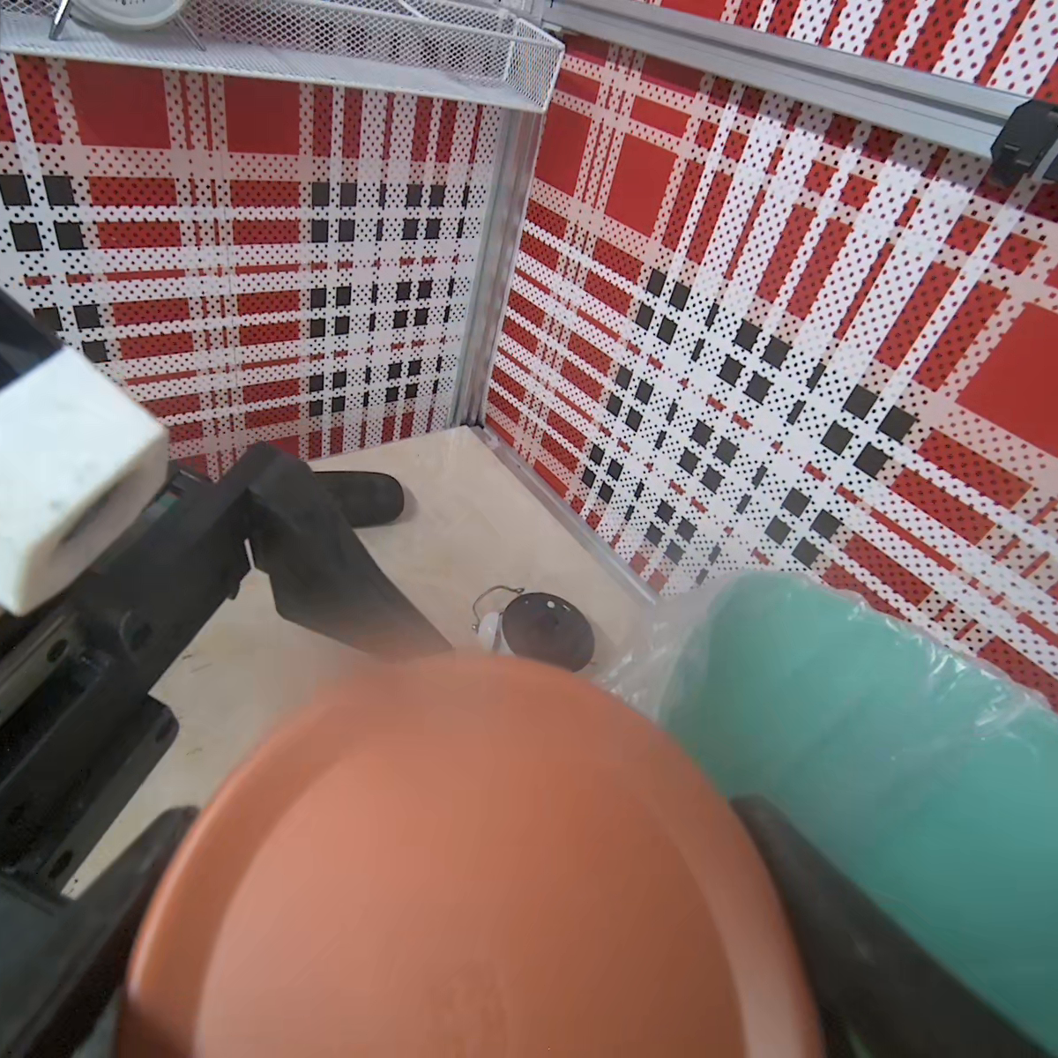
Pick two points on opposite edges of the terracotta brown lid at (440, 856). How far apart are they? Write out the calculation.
True size ≈ 7.6 cm
Opposite edges: (175, 856), (758, 856)
Size in pixels = 758 − 175 = 583 px
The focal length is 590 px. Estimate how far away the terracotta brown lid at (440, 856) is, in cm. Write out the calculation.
Depth = focal length × true size ÷ size in pixels = 590 × 7.6 ÷ 583 = 7.7 cm
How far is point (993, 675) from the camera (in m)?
0.286
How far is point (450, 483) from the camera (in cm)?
74.9
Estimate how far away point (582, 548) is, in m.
0.712
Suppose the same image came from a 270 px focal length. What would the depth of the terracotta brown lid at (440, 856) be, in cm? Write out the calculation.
Depth = focal length × true size ÷ size in pixels = 270 × 7.6 ÷ 583 = 3.5 cm
